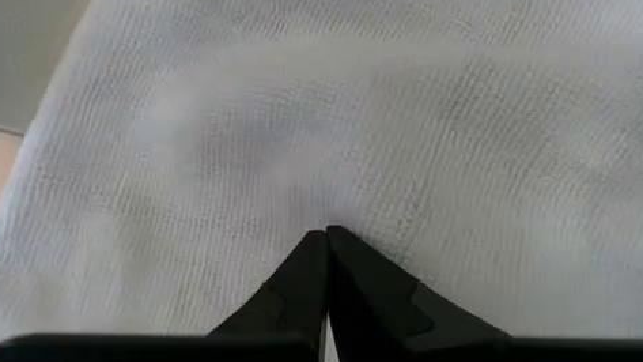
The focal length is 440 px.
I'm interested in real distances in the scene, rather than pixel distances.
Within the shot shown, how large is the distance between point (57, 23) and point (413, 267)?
122 millimetres

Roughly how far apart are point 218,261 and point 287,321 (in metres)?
0.060

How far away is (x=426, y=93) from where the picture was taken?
116 millimetres

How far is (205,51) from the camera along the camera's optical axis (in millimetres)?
121

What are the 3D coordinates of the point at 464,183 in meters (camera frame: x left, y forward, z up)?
(-0.036, 0.116, 0.000)

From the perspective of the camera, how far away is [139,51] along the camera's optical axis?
0.392 ft

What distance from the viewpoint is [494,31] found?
120 millimetres

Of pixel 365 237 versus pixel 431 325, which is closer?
pixel 431 325

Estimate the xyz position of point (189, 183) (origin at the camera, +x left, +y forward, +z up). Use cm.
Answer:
(3.6, 11.9, -0.1)

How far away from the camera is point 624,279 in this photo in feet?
0.375

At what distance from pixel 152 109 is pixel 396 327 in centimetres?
9.1

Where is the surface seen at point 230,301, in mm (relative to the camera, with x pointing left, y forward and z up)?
(24, 115, -32)

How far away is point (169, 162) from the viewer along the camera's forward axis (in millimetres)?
119

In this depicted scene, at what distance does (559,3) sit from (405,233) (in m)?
0.074

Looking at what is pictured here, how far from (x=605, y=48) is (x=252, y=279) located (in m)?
0.110

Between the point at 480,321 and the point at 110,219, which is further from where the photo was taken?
the point at 110,219

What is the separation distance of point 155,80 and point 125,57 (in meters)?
0.010

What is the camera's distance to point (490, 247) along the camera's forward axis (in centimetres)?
11.5

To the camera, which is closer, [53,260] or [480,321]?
[480,321]

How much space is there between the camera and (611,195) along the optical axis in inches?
4.59

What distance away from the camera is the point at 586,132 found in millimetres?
117
